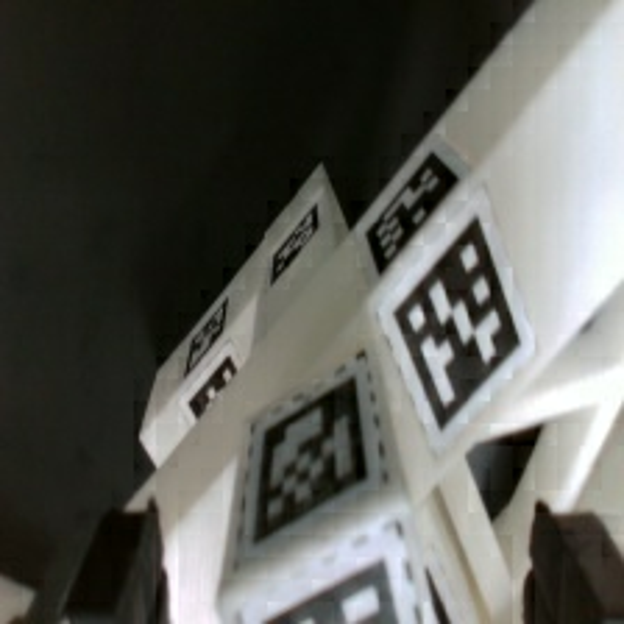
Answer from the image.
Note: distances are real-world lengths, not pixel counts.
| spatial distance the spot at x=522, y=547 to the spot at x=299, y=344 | 65 millimeters |
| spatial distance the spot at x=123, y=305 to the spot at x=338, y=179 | 98 millimeters |
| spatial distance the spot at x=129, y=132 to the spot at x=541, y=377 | 153 millimeters |
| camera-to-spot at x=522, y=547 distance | 113 millimeters |
